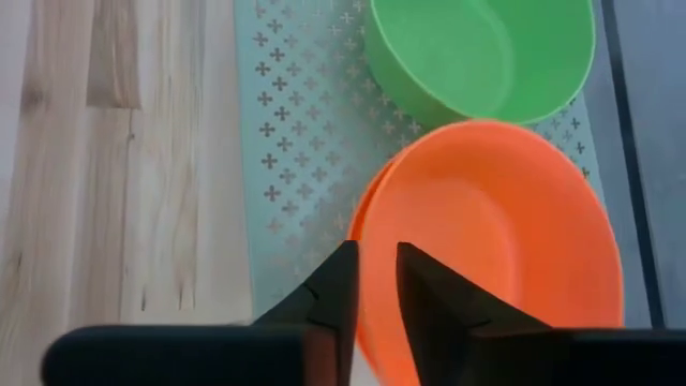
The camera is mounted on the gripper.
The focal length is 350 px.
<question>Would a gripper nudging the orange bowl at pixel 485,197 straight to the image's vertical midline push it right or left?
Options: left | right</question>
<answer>left</answer>
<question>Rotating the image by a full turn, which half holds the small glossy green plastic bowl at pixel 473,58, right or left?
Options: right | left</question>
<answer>right</answer>
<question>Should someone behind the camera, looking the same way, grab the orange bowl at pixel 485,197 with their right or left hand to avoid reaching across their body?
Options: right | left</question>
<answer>right</answer>
